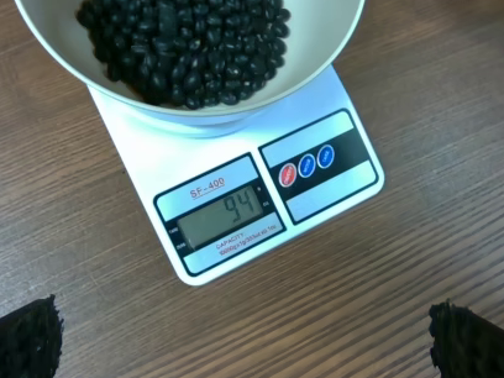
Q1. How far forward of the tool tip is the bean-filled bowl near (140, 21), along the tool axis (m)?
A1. About 0.175 metres

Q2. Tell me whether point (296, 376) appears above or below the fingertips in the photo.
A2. Below

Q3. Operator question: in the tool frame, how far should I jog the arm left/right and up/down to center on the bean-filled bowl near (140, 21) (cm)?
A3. Left: 6.6 centimetres, then up: 5.4 centimetres

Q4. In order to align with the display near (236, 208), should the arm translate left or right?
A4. Left

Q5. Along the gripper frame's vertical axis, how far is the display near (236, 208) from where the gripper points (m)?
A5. Down: 0.055 metres

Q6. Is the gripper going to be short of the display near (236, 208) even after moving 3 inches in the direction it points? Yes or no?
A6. Yes

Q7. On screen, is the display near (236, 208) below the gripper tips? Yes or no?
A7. No

